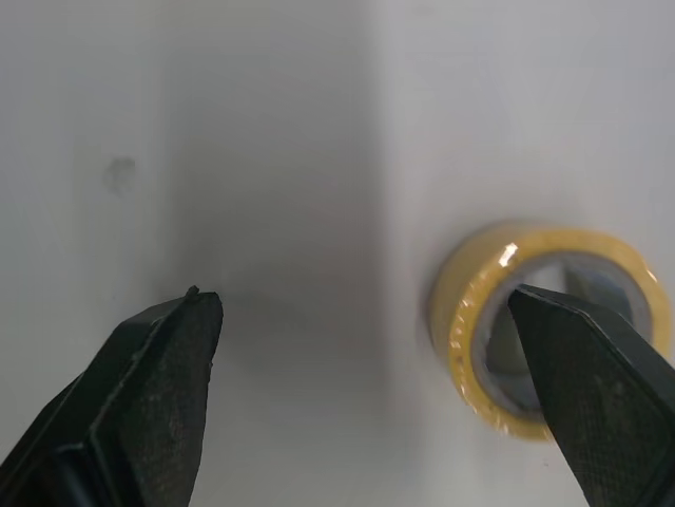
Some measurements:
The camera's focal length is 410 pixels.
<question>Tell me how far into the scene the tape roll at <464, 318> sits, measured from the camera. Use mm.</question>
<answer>86 mm</answer>
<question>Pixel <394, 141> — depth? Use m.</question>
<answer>0.098 m</answer>
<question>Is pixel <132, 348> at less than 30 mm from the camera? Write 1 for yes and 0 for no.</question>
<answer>0</answer>
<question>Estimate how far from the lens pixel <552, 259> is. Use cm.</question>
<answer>8.4 cm</answer>
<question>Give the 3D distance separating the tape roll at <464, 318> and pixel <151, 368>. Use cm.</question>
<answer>6.0 cm</answer>
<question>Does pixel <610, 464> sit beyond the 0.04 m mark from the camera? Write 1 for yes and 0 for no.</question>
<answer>1</answer>
